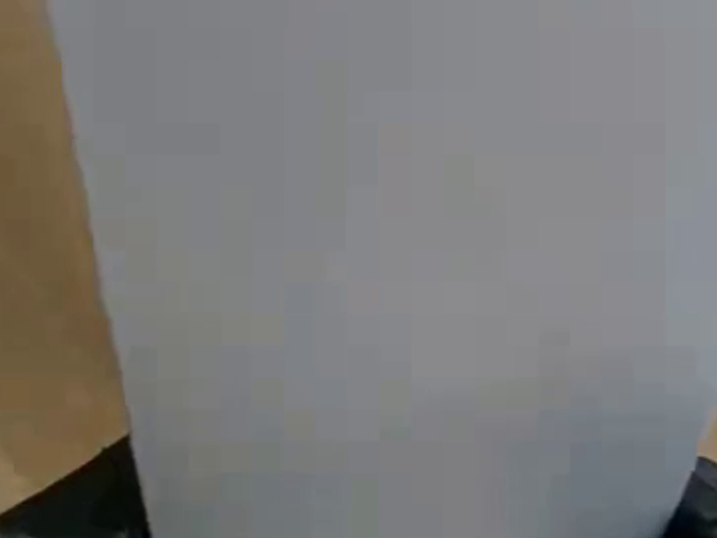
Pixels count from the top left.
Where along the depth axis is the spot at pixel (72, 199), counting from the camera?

About 9.1 cm

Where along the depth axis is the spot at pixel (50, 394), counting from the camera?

About 10.8 cm

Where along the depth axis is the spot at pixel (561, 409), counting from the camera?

About 6.1 cm

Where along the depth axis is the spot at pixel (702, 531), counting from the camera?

About 5.9 cm

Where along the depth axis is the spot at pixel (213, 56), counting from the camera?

About 4.7 cm

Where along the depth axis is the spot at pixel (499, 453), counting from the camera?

About 6.3 cm

